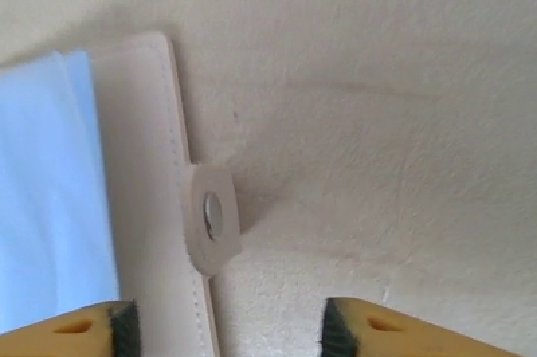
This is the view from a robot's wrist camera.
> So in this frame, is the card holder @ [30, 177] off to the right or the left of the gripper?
left
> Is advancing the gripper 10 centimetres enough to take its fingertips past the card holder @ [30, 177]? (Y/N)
Y.
